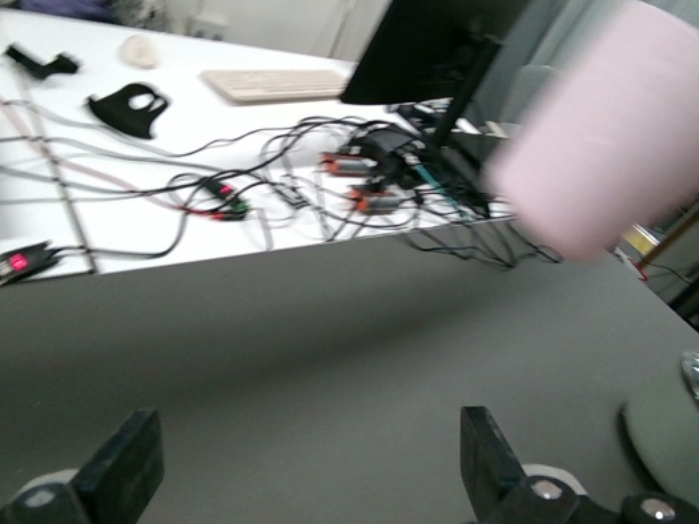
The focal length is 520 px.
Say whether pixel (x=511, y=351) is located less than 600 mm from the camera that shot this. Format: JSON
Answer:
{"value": false}
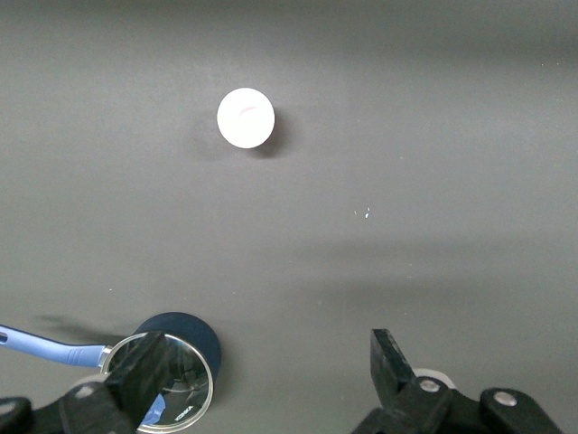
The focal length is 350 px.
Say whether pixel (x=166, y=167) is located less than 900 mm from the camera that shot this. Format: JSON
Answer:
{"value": true}
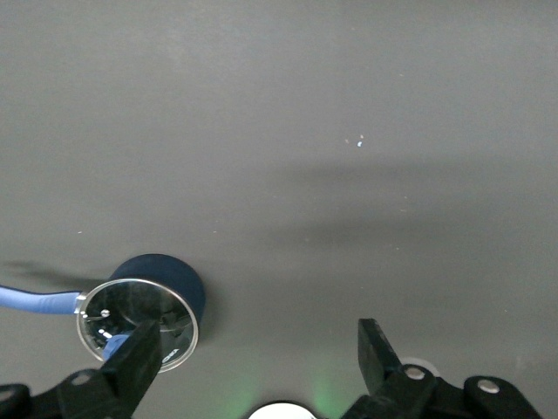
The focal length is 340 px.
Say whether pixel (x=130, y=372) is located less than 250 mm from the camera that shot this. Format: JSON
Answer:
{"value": true}
